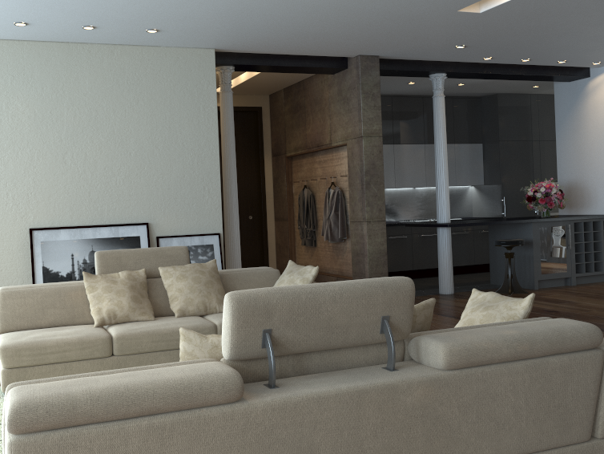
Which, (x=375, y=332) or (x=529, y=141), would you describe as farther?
(x=529, y=141)

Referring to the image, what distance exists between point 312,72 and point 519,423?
6579 millimetres

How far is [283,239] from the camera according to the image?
35.6 feet

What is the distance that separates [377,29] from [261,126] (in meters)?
4.09

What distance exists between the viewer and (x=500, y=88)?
1159cm

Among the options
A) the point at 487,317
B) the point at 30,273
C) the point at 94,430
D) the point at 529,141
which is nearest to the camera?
the point at 94,430

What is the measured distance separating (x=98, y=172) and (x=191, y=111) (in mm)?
1190

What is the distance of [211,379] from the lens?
2368mm

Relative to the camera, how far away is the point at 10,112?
6.85m

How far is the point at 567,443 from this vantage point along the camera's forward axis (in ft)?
9.76

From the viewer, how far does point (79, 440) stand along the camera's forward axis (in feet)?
7.15

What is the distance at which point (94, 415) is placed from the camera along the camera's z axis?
7.21 feet

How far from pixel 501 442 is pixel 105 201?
5.33 m

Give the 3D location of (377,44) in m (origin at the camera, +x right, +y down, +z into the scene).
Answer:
(0.84, -2.03, 7.90)

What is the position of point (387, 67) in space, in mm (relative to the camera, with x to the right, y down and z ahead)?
(1064, -1988, 8899)

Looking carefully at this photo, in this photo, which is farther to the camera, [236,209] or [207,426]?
[236,209]

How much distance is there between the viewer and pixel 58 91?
7025 mm

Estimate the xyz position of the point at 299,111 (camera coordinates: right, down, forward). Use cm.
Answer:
(-4, -164, 1006)

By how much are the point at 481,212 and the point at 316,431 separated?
1060 cm

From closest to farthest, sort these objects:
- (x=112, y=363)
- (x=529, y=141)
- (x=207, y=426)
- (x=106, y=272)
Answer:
(x=207, y=426) → (x=112, y=363) → (x=106, y=272) → (x=529, y=141)

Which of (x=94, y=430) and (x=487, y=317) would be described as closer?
(x=94, y=430)

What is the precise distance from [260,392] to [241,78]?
7.85 meters

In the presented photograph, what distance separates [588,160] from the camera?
10.4 metres
